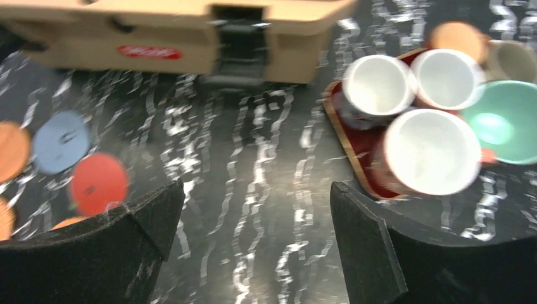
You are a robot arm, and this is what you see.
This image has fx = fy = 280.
To line up with the wooden coaster seen at 14,135, the gripper must shift left.
From the viewpoint of this photo, the wooden coaster seen at 14,135 is 389 mm away.
